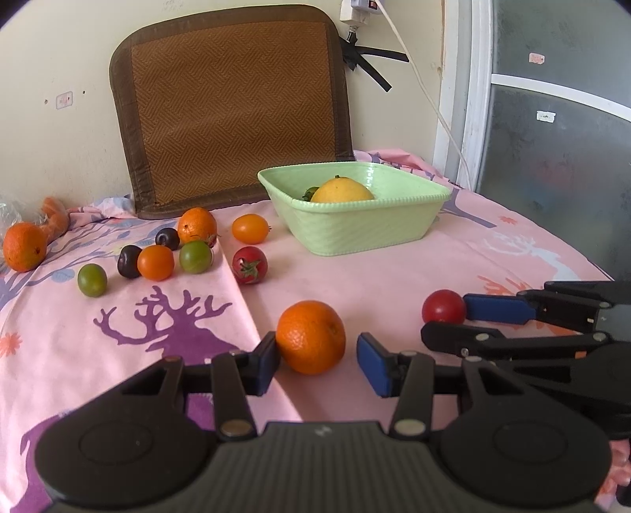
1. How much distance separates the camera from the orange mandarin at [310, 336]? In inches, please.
5.2 inches, roughly.
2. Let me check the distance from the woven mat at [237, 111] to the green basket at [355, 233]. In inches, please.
It comes to 12.5 inches.
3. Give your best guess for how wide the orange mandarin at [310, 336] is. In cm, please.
About 3.4 centimeters, judging by the image.
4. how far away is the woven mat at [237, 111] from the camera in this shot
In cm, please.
40.5 centimeters from the camera.
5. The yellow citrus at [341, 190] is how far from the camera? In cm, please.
I'd estimate 24.4 centimeters.
